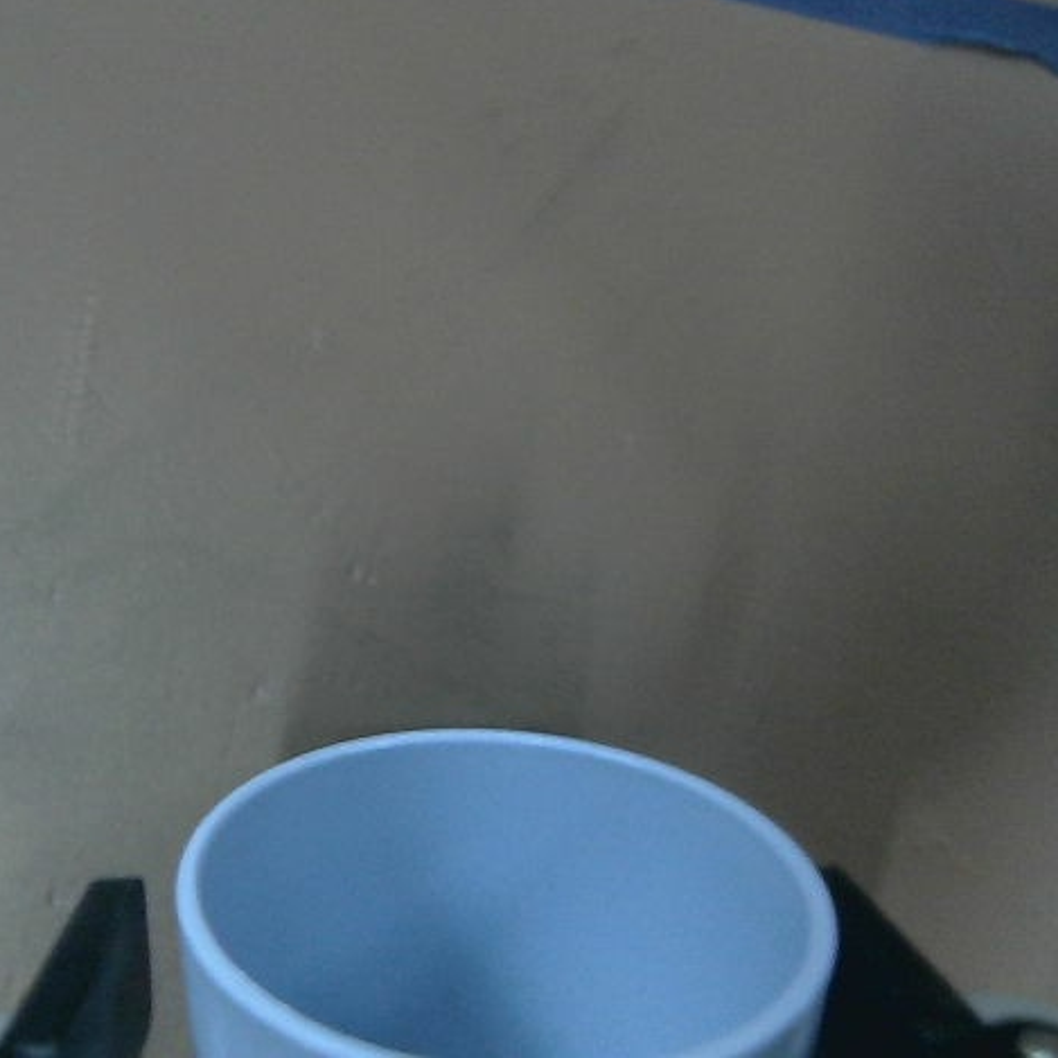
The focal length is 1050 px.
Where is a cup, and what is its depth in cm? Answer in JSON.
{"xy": [434, 894], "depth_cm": 16.5}
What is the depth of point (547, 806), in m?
0.164
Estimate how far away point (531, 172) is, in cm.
16.4
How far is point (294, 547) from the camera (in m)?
0.170
